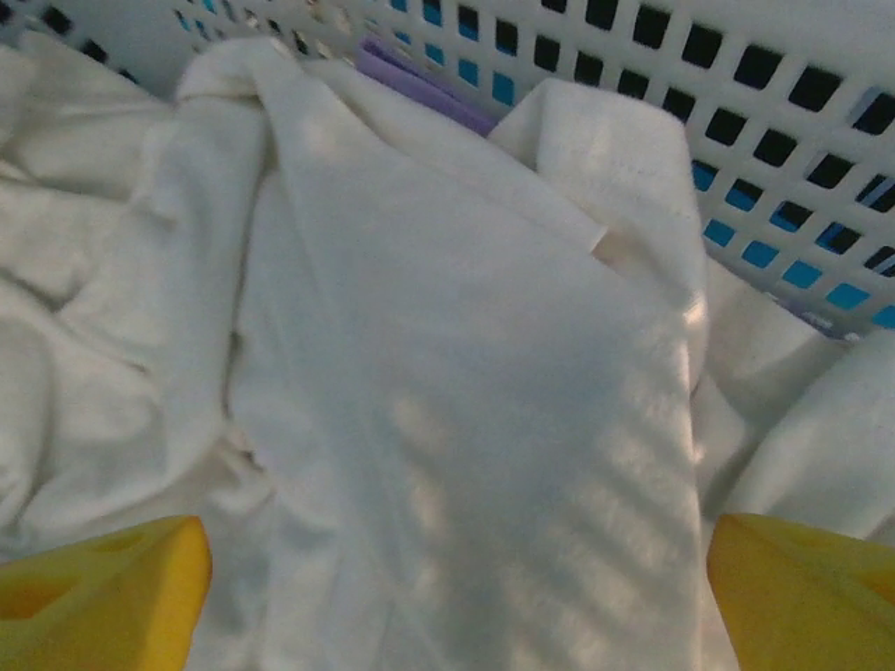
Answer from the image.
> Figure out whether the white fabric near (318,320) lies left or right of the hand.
Left.
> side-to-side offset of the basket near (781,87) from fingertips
0.057 m right.
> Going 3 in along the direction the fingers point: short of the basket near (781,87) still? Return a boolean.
False
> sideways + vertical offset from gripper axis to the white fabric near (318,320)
0.030 m left; 0.023 m up.
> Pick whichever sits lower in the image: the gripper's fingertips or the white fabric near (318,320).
The gripper's fingertips.
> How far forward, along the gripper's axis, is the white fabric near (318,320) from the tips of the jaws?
0.041 m.
